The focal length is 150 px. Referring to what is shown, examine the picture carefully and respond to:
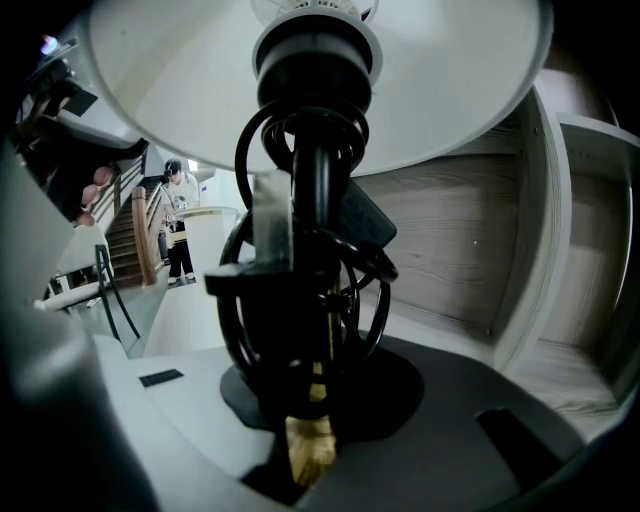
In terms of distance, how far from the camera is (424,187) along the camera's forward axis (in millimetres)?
224

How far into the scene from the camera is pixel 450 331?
18.4 cm

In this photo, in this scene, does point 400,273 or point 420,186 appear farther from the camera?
point 400,273

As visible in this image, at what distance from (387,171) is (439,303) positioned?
27.3 cm

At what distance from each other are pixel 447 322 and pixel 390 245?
0.595 feet

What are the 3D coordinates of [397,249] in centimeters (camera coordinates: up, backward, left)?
(0.9, -28.6, -15.1)

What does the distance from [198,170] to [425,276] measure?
4.905m

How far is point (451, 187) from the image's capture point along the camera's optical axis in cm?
18.9

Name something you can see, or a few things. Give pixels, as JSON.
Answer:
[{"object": "black cord", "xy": [230, 322]}]

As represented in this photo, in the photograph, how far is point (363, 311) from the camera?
0.269m

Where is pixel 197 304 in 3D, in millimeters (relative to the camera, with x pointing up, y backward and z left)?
(-120, -288, 296)

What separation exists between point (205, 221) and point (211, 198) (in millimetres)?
3037

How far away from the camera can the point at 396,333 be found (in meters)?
0.204

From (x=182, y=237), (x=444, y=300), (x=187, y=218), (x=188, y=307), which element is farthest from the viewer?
(x=182, y=237)

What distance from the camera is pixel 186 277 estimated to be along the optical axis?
1548 mm

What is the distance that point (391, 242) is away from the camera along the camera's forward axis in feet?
0.964

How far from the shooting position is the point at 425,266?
0.813ft

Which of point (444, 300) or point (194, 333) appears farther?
point (444, 300)
